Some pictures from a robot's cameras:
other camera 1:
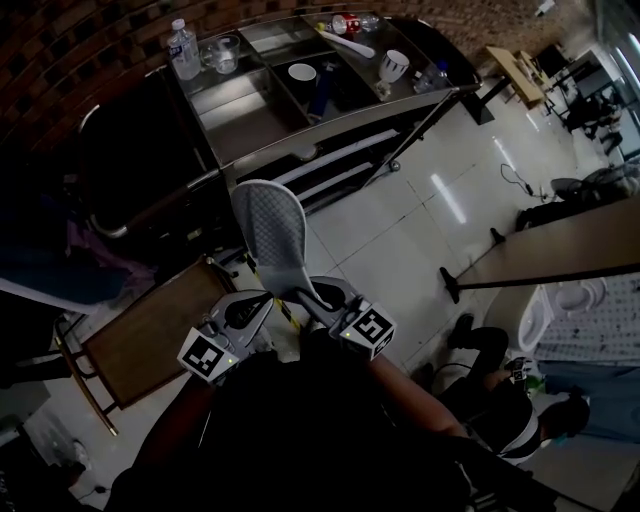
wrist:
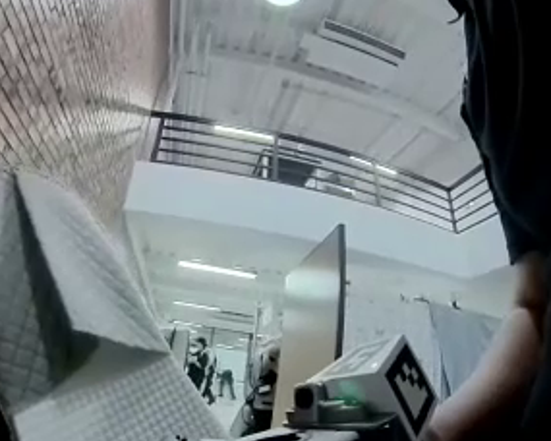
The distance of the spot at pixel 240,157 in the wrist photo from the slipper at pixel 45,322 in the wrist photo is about 12.0 ft.
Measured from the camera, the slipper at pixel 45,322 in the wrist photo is 0.3 ft away.
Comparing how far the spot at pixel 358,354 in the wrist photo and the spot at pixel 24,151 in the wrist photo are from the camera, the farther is the spot at pixel 24,151 in the wrist photo.
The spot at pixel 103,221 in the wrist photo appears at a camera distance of 6.8 ft.
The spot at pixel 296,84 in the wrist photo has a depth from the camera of 16.4 ft.
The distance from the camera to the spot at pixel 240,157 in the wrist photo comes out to 12.0 ft.
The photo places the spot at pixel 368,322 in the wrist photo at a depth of 7.3 ft.
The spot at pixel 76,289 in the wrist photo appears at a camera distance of 0.4 ft.
